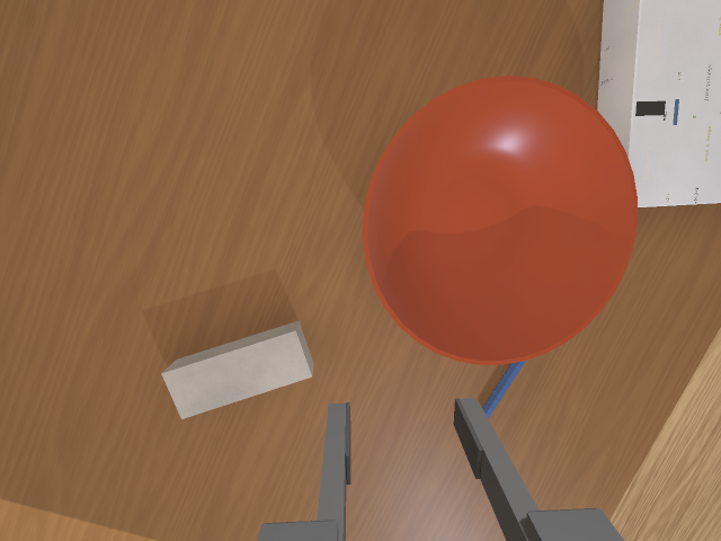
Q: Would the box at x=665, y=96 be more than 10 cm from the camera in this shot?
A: yes
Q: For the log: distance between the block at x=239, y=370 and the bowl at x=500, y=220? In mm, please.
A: About 221 mm.
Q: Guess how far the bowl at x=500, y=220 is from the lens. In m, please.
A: That's 0.258 m.
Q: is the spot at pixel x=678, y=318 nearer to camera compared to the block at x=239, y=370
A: no
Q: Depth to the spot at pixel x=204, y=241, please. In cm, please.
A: About 24.4 cm.
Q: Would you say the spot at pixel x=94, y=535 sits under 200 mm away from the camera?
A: no
